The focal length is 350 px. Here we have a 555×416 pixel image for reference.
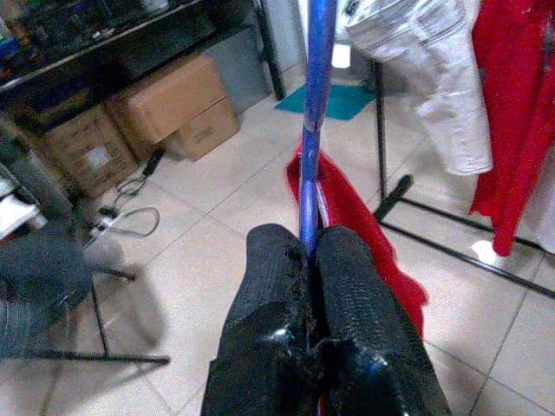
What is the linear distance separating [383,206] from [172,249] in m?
0.769

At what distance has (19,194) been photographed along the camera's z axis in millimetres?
1266

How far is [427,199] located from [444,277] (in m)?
0.257

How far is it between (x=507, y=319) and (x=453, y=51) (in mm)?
641

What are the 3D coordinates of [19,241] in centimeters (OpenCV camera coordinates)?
(-69.7, 10.4, 93.6)

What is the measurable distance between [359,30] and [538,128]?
0.377 m

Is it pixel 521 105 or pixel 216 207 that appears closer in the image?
pixel 521 105

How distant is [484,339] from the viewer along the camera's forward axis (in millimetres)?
815

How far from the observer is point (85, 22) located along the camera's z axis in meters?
1.244

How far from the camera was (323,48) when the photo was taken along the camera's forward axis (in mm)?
69

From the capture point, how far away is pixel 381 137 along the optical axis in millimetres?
929

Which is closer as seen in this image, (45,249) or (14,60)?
(45,249)

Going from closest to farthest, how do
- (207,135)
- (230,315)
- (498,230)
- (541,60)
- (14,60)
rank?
1. (230,315)
2. (541,60)
3. (498,230)
4. (14,60)
5. (207,135)

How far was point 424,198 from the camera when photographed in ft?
3.550

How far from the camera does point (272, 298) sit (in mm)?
65

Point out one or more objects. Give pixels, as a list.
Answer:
- purple hanger [314,105]

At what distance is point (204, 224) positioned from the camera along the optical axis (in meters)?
1.316

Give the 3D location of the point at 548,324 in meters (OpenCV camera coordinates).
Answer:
(0.636, 0.285, 0.807)
